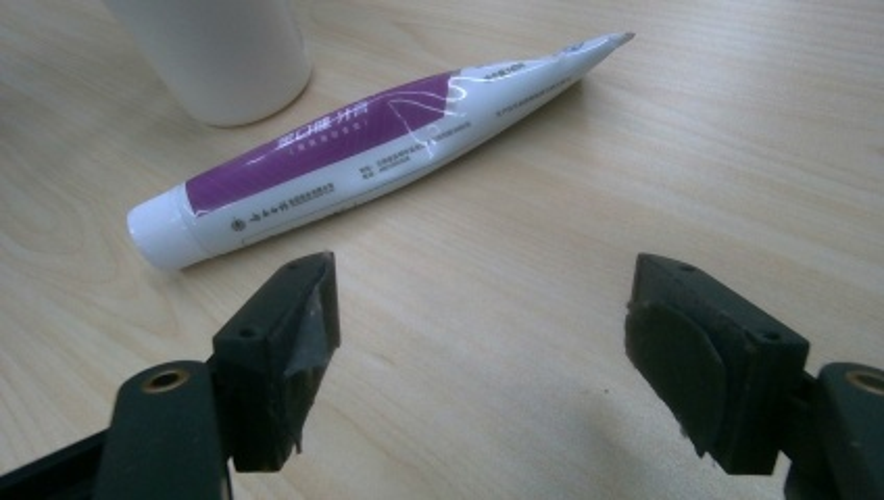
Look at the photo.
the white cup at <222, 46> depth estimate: 7.4 in
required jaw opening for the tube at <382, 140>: 1.4 in
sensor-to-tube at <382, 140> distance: 6.7 in
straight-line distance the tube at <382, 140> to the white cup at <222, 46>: 3.3 in
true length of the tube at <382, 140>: 7.7 in
